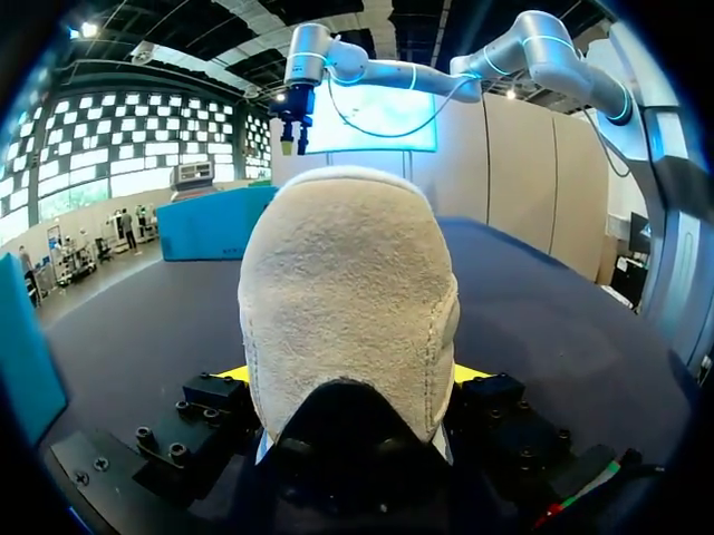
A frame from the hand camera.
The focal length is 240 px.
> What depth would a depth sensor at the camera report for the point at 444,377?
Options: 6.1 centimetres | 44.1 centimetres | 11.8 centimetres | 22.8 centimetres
6.1 centimetres
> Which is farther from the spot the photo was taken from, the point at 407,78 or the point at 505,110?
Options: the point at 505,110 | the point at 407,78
the point at 505,110
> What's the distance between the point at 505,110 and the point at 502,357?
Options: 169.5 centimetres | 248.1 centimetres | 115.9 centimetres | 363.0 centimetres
248.1 centimetres
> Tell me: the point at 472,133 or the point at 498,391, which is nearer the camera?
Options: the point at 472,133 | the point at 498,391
the point at 498,391
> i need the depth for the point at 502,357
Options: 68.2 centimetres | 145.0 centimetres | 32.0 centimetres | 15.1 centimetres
15.1 centimetres
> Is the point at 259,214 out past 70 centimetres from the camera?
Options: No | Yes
No
